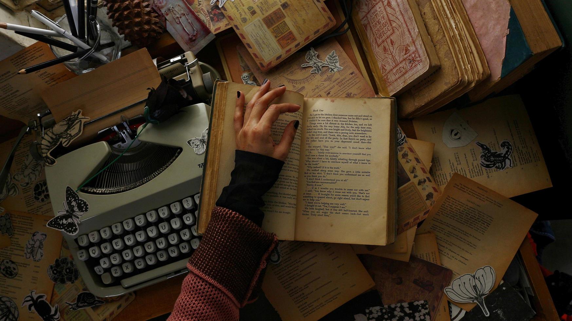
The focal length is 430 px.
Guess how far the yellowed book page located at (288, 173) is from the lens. ~0.540 m.
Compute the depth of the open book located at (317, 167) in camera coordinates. ~0.558 m.
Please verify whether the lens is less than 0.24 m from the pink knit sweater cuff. No.
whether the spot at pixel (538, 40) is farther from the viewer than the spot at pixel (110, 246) No.
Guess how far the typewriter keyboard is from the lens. ~0.603 m.
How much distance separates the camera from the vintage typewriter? ~0.571 m.
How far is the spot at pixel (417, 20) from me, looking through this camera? ~0.551 m.
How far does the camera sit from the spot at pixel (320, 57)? ~0.644 m.
